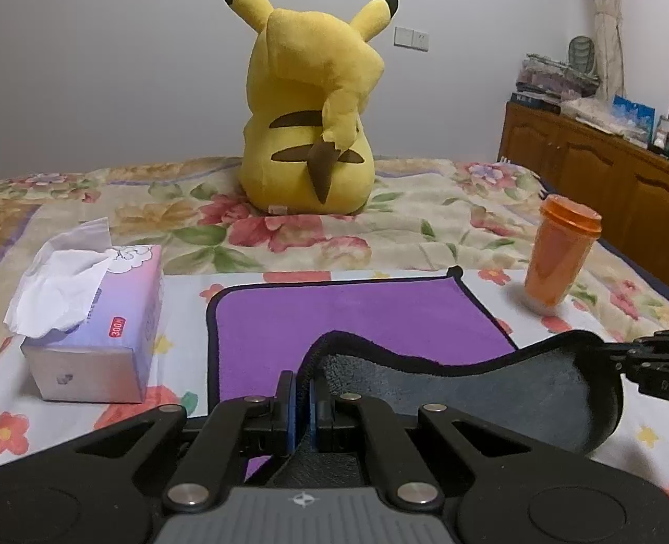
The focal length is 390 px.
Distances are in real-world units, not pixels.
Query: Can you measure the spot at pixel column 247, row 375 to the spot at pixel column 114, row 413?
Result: The estimated distance from the spot at pixel column 114, row 413 to the spot at pixel column 247, row 375 is 10.9 centimetres.
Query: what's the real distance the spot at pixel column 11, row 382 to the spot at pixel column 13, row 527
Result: From the spot at pixel column 11, row 382 to the spot at pixel column 13, row 527 it is 29.3 centimetres.
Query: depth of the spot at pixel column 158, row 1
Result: The picture puts the spot at pixel column 158, row 1 at a depth of 112.7 centimetres.
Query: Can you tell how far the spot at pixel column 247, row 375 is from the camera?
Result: The spot at pixel column 247, row 375 is at a depth of 29.2 centimetres.
